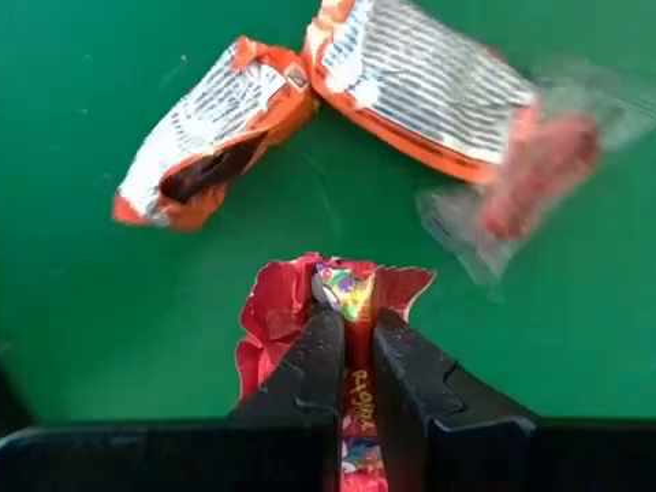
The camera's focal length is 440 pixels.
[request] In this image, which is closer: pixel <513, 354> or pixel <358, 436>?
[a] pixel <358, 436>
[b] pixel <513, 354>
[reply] [a] pixel <358, 436>
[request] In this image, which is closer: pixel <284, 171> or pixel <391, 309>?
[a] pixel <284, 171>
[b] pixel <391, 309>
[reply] [b] pixel <391, 309>
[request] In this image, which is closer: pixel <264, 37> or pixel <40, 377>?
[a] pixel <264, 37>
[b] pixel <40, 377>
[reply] [a] pixel <264, 37>
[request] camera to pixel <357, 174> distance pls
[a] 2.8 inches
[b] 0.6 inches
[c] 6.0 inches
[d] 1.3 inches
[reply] [c] 6.0 inches
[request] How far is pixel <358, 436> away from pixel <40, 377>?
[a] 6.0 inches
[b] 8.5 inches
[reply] [a] 6.0 inches
